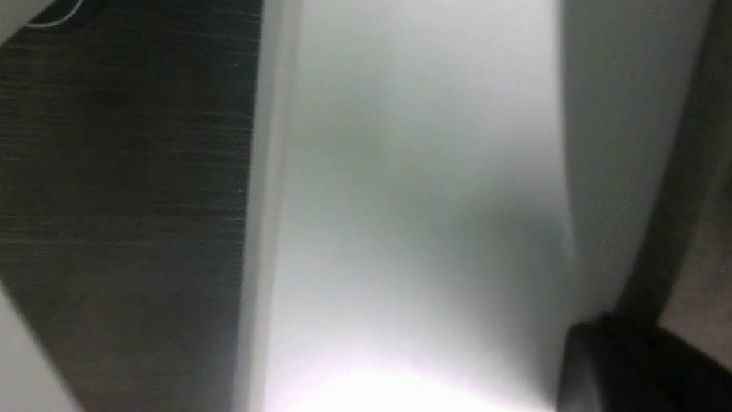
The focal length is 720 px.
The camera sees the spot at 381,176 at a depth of 0.096 m.
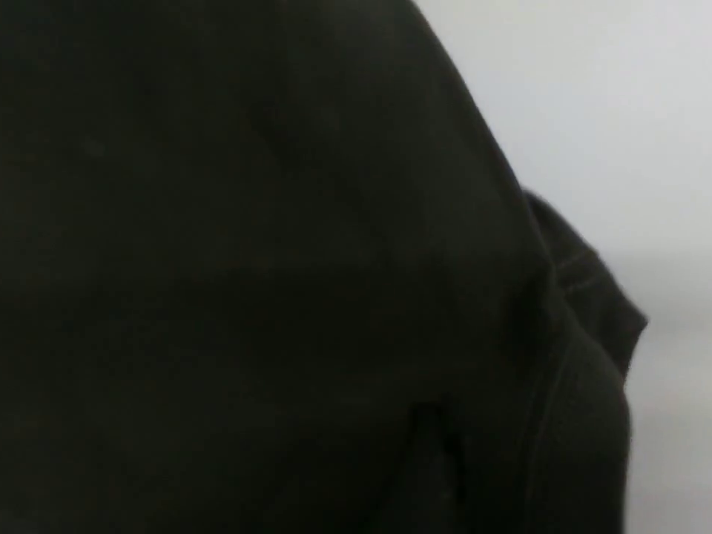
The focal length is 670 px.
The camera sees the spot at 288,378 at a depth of 0.190 m.
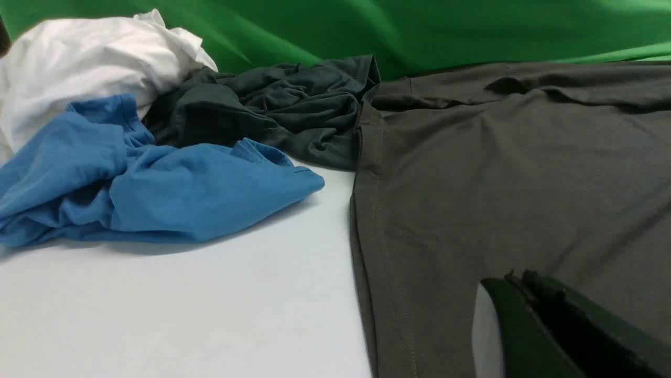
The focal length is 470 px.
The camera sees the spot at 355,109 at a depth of 0.524 m.
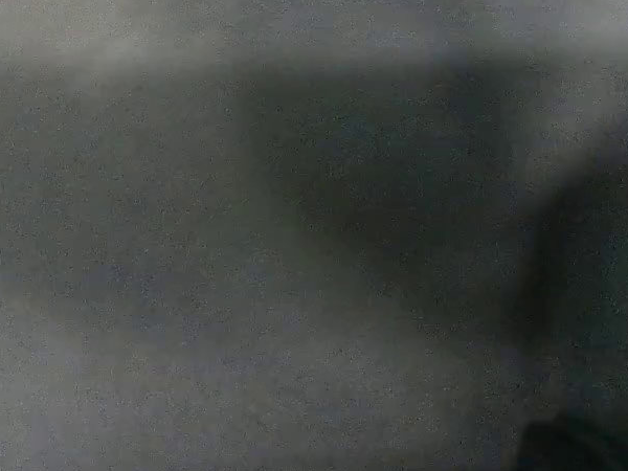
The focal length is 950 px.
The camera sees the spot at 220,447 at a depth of 0.138 m.
